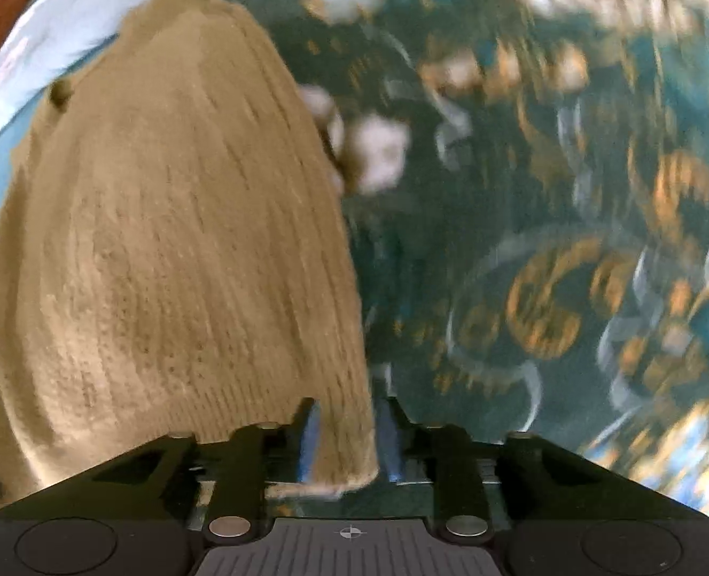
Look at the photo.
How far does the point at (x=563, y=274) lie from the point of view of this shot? about 16.1 centimetres
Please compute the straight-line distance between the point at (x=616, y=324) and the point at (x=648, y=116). about 12.2 centimetres
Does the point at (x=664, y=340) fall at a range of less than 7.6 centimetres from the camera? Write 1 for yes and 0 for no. 0
